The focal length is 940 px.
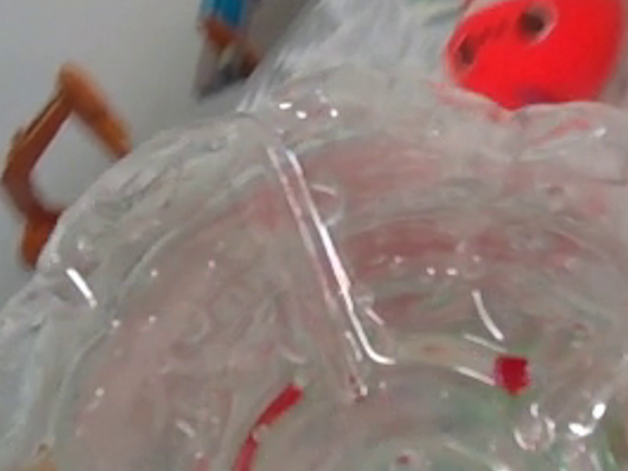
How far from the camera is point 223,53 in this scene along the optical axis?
896 millimetres

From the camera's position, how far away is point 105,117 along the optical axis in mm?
842

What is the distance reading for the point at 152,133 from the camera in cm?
87.8

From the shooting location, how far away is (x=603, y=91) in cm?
62.1

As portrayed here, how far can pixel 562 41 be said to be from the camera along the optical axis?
0.56 metres

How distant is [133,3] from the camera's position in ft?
2.68

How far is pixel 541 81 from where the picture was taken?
1.878ft

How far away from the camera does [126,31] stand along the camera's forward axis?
82.5 cm
